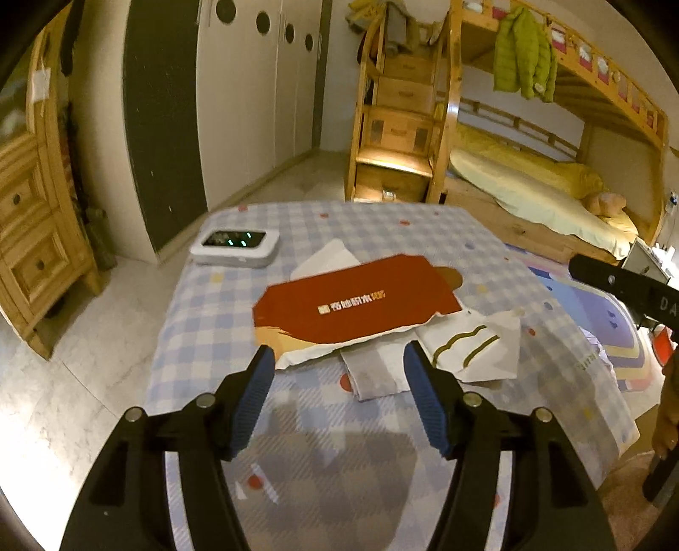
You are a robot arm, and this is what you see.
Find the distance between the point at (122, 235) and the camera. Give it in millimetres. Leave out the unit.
826
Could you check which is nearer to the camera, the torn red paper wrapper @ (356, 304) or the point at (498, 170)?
torn red paper wrapper @ (356, 304)
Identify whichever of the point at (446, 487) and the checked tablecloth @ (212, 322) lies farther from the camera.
checked tablecloth @ (212, 322)
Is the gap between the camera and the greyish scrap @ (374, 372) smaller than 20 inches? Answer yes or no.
yes
